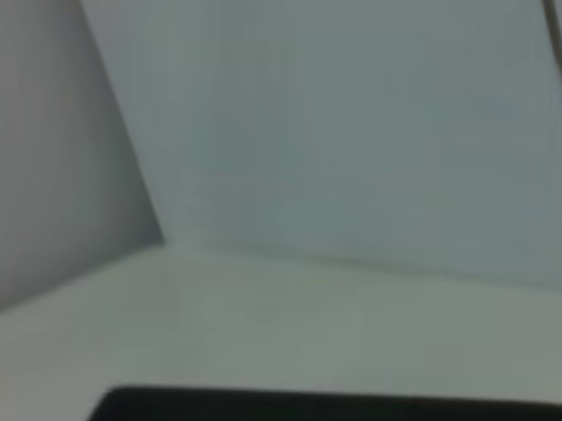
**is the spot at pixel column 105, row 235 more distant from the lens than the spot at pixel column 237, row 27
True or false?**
true

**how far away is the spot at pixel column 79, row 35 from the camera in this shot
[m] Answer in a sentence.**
The depth is 0.806 metres.

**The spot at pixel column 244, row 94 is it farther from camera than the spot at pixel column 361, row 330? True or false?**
true

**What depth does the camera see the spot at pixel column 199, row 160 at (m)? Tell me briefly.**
Looks like 0.746 metres.

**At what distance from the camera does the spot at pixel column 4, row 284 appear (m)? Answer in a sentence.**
The depth is 0.790 metres.

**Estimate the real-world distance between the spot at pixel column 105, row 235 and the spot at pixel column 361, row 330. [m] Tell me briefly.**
~0.321 metres

